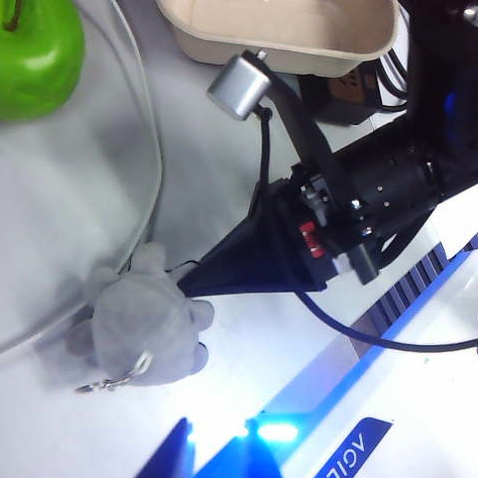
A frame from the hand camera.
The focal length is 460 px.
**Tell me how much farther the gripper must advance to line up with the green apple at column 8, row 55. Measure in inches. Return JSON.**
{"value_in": 7.1}

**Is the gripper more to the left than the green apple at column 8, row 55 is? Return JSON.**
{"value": false}

